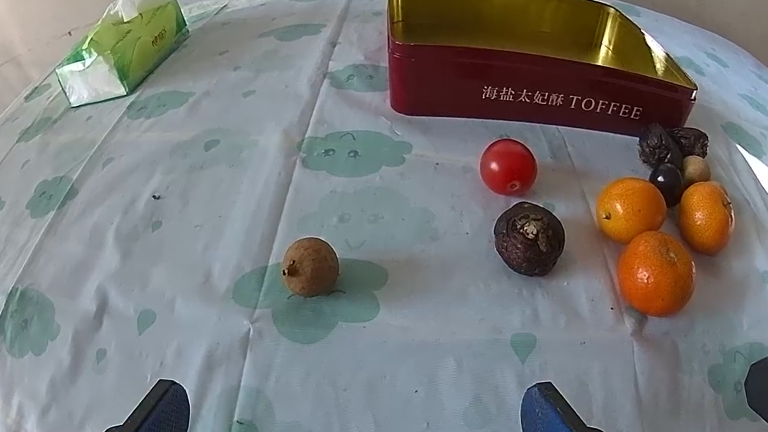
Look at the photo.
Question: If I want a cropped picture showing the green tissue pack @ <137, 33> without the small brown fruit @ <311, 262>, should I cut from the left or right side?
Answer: right

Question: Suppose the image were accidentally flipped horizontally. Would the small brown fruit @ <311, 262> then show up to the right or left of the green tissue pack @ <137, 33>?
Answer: left

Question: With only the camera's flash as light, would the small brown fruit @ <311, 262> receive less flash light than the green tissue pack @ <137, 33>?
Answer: no

